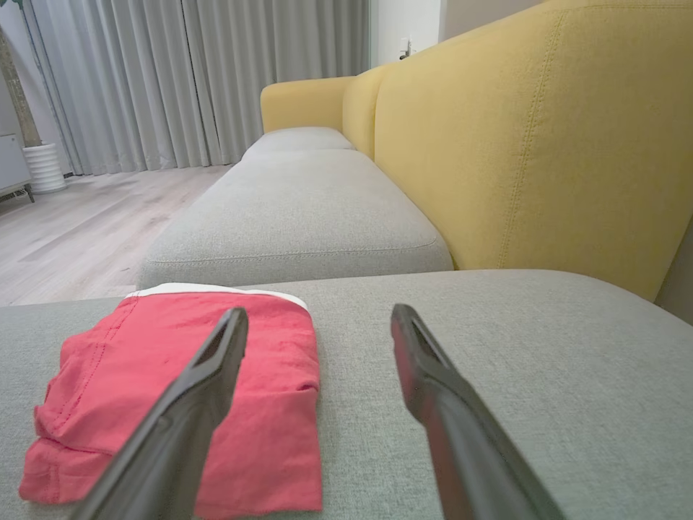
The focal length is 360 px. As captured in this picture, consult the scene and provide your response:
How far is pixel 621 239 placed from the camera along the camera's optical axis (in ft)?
1.792

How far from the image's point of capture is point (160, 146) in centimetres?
332.0

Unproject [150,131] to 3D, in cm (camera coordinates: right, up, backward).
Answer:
(-183.3, 120.9, -326.0)

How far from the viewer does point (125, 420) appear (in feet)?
0.562

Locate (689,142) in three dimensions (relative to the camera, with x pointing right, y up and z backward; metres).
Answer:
(0.448, 0.153, -0.496)

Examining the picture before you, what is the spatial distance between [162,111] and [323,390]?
12.206 feet

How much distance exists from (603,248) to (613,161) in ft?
0.413

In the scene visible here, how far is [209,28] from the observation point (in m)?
3.037

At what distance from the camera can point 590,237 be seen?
0.540 meters

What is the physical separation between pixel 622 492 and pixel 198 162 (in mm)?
3767

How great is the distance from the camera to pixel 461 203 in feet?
2.108

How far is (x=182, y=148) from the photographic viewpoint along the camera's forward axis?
3355 millimetres

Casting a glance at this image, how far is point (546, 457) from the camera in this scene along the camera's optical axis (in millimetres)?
196

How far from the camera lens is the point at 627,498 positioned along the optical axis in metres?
0.177

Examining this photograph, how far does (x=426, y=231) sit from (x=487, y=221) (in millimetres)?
110

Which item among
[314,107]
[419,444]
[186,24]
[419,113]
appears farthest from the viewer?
[186,24]

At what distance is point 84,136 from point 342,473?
4.089m

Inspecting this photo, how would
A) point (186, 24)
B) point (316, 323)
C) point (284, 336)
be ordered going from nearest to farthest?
point (284, 336)
point (316, 323)
point (186, 24)

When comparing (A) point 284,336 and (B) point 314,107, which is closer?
(A) point 284,336

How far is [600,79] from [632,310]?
28.4 centimetres

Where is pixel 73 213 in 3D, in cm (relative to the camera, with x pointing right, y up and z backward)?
(-169.8, 29.6, -207.9)

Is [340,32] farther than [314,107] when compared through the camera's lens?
Yes

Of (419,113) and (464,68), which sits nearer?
(464,68)
